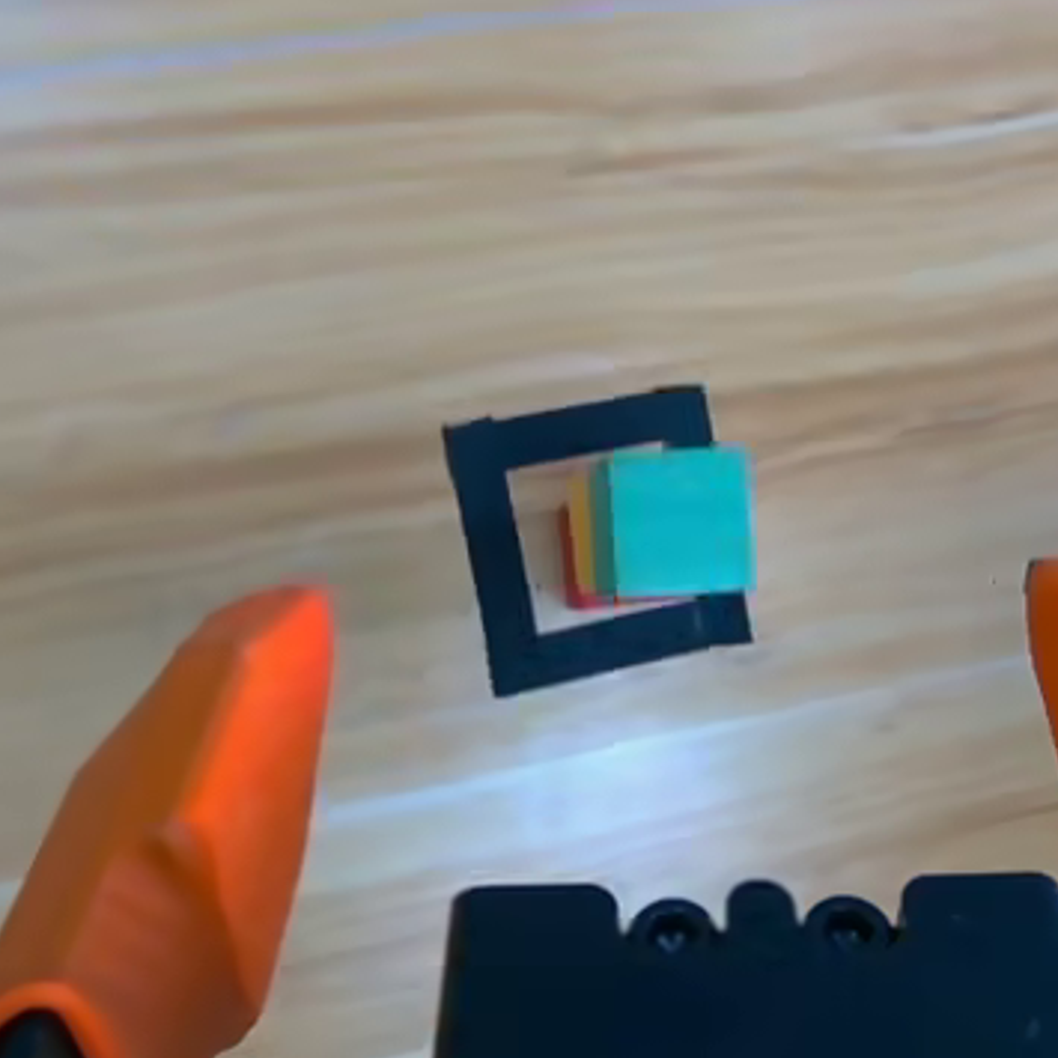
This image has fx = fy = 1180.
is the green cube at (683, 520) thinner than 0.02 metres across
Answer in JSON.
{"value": false}
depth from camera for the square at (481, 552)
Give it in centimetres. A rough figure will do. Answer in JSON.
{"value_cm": 44}
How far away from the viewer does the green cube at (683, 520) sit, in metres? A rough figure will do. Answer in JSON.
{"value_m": 0.36}
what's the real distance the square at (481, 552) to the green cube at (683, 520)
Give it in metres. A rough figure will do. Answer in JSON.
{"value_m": 0.11}
